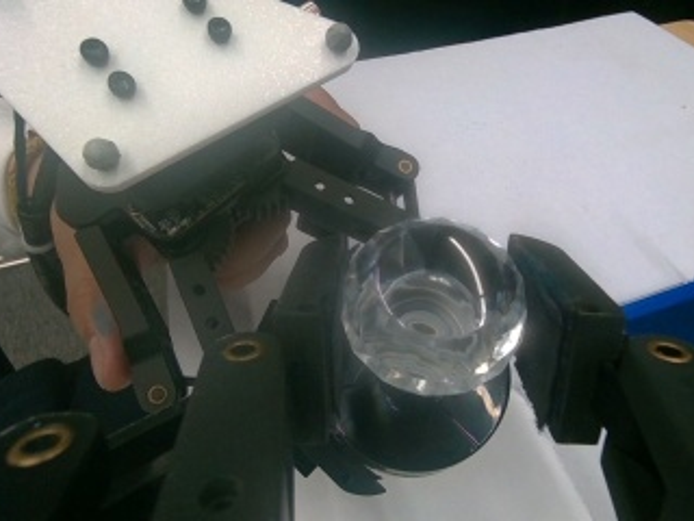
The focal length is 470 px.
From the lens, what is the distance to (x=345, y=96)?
398mm

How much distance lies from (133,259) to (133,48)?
0.231ft

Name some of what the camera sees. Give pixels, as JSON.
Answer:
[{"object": "clear knob", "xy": [430, 305]}]

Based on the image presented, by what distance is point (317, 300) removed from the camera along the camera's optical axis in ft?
0.265

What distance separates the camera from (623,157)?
327 millimetres

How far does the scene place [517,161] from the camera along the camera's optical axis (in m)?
0.331

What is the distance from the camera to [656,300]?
0.751 ft

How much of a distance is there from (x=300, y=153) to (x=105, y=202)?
59 mm

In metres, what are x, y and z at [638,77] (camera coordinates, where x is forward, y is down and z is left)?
(0.395, -0.164, -0.260)

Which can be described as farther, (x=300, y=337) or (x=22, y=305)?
(x=22, y=305)

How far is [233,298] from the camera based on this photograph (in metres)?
0.270

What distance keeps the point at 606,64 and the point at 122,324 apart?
456mm

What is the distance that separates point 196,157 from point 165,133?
0.139ft

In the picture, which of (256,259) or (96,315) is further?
(256,259)

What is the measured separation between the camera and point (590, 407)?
75 millimetres

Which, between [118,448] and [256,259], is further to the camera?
[256,259]

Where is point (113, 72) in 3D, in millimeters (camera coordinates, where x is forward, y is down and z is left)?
(88, -34, 41)

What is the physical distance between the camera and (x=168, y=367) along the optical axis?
13.1cm
